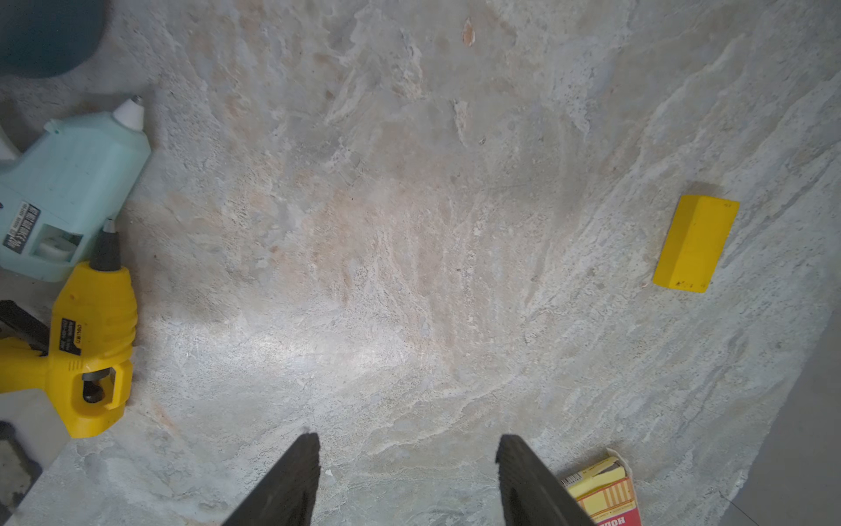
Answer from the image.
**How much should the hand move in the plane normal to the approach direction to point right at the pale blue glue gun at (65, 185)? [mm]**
183mm left / 60mm up

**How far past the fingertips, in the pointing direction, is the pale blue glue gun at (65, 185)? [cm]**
~9.7cm

